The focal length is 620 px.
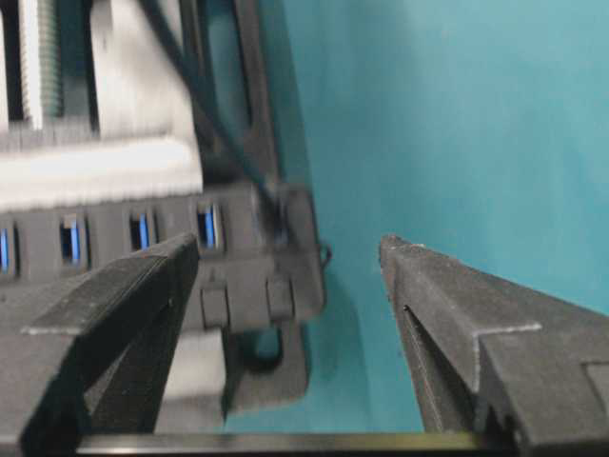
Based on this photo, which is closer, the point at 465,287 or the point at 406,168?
the point at 465,287

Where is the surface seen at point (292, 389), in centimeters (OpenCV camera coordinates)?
(-0.3, 5.8, 23.5)

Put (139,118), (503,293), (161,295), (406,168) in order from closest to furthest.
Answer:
(503,293), (161,295), (139,118), (406,168)

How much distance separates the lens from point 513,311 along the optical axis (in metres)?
0.09

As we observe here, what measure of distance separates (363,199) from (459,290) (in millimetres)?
161

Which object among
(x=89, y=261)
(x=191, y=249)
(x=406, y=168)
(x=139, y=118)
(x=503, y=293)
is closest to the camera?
(x=503, y=293)

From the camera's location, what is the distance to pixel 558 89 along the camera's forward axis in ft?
0.93

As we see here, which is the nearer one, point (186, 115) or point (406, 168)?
point (186, 115)

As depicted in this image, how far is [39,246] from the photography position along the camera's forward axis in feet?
0.62

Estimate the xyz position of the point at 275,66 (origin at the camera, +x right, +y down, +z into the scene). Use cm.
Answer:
(-1.1, -7.5, 27.1)

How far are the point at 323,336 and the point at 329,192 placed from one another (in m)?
0.06

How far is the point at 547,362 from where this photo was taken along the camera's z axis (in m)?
0.08

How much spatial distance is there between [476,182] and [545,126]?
44mm

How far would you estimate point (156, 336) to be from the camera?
0.13m

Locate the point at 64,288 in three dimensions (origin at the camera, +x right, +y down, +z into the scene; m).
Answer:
(-0.039, 0.009, 0.103)

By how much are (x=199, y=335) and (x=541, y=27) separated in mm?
217

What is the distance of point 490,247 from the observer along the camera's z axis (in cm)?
26.5

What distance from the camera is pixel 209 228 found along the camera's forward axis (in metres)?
0.20

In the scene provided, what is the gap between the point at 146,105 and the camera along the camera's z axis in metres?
0.23

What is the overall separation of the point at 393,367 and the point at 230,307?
0.290 feet

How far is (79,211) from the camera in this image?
0.631ft

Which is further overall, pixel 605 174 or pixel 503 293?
pixel 605 174
